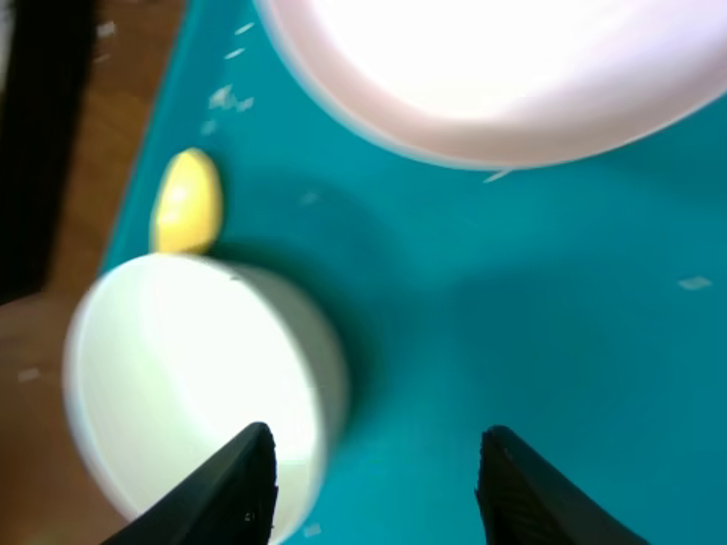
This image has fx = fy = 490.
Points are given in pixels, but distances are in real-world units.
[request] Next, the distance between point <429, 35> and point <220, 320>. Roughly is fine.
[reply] Looks like 14 centimetres.
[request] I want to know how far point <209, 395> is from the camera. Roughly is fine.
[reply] Its depth is about 23 centimetres.
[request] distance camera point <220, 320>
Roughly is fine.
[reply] Somewhere near 21 centimetres.
